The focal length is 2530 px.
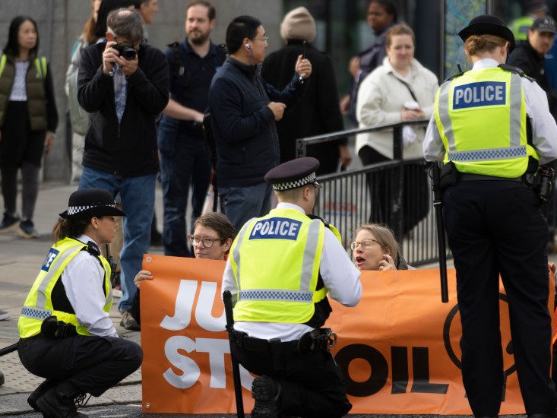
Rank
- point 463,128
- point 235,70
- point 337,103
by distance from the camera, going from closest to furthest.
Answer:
point 463,128 < point 235,70 < point 337,103

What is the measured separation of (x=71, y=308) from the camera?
12.0 metres

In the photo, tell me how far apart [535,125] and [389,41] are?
8899 mm

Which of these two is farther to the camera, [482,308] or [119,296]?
[119,296]

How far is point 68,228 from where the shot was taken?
484 inches

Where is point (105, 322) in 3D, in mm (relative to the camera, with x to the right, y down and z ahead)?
(-826, 542, 12084)

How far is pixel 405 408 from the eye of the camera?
12.6 metres

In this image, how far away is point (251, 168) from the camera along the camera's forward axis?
1600 cm

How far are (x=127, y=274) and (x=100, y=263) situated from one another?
162 inches

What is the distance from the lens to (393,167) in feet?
60.9

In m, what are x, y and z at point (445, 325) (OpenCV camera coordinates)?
(0.85, 0.59, 12.80)

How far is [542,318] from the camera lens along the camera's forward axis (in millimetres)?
11543

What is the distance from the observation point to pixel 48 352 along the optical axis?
39.0 ft

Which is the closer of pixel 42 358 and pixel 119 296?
pixel 42 358

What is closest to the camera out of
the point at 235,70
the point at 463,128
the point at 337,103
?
the point at 463,128

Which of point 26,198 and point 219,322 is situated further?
point 26,198

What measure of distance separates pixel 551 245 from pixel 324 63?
10.4ft

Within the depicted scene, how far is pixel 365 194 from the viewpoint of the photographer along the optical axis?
17980 millimetres

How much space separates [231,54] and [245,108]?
38cm

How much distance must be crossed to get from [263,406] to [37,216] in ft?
42.2

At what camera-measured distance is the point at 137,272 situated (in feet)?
53.9

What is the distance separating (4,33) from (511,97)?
1778 centimetres

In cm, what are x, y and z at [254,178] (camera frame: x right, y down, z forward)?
(-15, -19, 1603)
